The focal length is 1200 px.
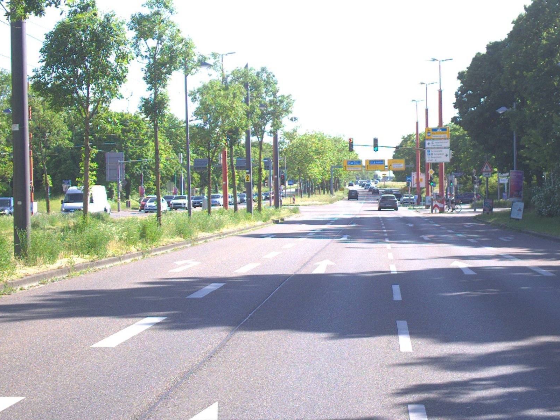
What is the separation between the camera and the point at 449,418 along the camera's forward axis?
8128 mm

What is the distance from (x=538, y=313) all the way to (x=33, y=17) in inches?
364

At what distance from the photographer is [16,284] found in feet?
61.0

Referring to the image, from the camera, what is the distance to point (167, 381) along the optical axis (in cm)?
979

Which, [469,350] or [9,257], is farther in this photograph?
[9,257]

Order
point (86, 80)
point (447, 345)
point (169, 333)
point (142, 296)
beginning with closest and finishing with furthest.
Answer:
point (447, 345) → point (169, 333) → point (142, 296) → point (86, 80)

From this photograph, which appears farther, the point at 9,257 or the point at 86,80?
the point at 86,80

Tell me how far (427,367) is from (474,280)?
1067cm

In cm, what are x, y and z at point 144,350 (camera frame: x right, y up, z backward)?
(-130, -133, -1148)

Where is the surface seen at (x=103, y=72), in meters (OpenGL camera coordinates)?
(-4.23, 3.26, -28.77)

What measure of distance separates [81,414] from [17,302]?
856 centimetres

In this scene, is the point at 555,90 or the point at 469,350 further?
the point at 555,90

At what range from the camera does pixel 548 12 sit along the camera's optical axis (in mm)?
54921

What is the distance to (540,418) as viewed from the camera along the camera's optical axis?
8.12m

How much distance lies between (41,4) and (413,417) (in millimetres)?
11327

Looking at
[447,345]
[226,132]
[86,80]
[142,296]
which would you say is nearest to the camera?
[447,345]

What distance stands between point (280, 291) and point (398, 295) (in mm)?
1847

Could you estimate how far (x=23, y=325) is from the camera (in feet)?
45.4

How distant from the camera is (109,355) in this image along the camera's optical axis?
11205 mm

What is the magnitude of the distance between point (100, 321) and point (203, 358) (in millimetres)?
3393

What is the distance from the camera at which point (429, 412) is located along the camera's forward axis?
833 centimetres

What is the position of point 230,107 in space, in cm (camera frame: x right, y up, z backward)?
(-195, 404, -4772)

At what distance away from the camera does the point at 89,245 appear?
2530 cm
